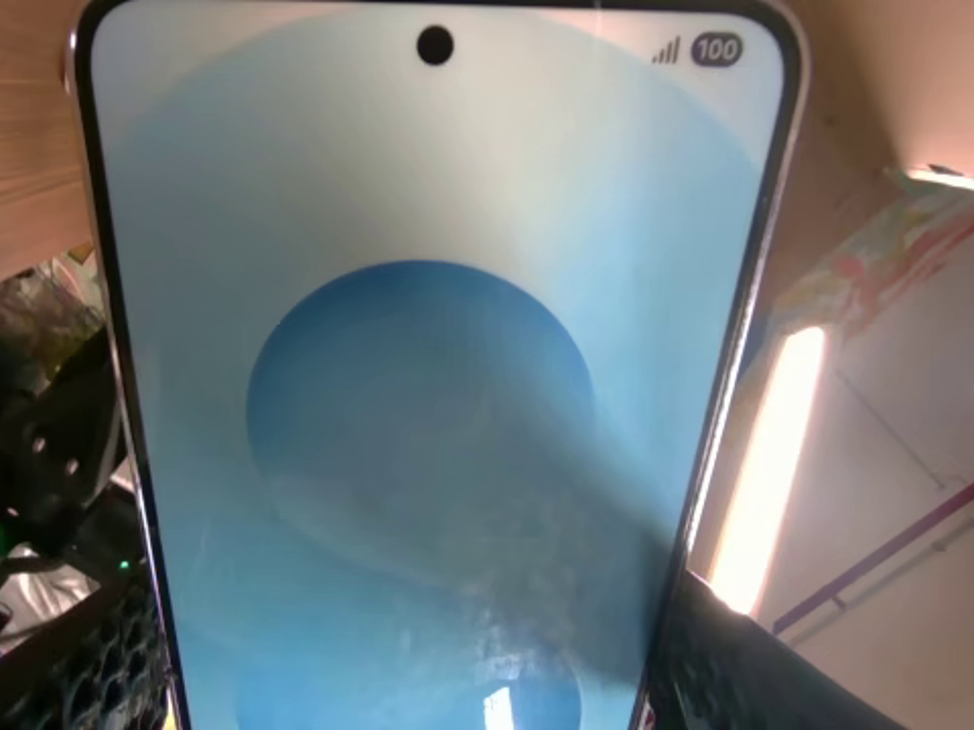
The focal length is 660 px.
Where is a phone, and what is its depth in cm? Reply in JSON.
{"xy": [435, 195], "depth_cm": 6.8}
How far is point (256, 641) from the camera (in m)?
0.089
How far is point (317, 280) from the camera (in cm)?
7.2
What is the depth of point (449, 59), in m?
0.063
